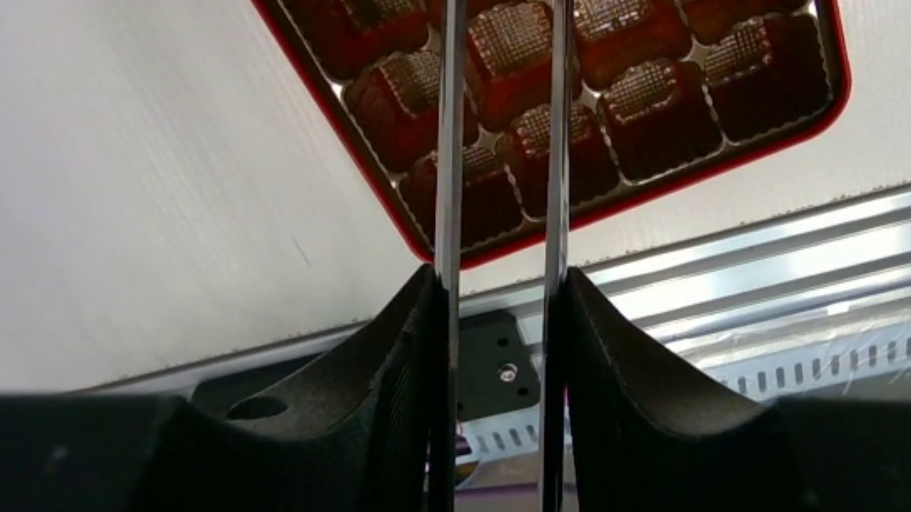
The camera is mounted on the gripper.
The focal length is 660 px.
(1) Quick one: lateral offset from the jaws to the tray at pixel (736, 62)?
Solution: Right by 9.7 centimeters
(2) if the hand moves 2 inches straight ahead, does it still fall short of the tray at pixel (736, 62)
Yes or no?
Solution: Yes
